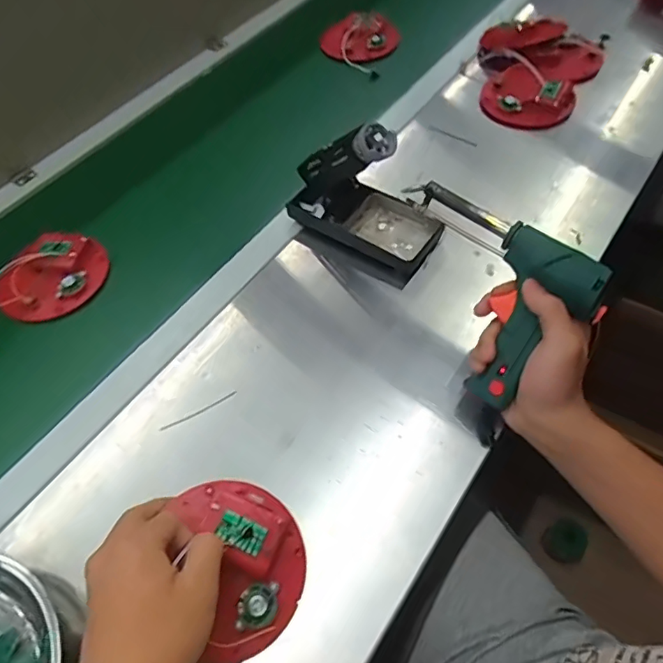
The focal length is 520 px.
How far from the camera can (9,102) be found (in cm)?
111.8

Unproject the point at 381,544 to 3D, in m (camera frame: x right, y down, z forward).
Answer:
(0.040, 0.171, 0.420)

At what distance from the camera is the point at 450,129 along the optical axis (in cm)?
71.7

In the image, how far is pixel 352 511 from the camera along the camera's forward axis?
43.1cm

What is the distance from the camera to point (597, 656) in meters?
0.41

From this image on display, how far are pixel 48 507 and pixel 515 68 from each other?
781mm

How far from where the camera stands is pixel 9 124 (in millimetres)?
1143

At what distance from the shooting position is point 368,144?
508mm

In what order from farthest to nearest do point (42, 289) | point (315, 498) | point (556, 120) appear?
point (556, 120) → point (42, 289) → point (315, 498)

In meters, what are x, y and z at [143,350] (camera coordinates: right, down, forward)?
(-0.198, 0.020, 0.549)

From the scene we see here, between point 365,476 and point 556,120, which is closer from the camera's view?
point 365,476

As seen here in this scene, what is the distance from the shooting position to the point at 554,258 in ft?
1.40

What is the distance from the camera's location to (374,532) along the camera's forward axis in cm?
42.4

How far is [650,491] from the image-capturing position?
15.54 inches

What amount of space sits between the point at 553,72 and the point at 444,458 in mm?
660

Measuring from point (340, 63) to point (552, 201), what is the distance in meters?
0.41

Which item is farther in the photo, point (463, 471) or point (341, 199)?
point (341, 199)

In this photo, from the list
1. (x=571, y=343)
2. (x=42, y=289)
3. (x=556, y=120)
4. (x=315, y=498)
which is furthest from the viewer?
(x=556, y=120)

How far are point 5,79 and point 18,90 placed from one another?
0.090 ft

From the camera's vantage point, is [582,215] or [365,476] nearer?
[365,476]

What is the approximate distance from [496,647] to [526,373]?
266 millimetres

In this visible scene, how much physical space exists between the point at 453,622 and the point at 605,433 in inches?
9.24

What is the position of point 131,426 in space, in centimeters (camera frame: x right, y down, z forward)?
(-18.5, 8.8, 48.3)
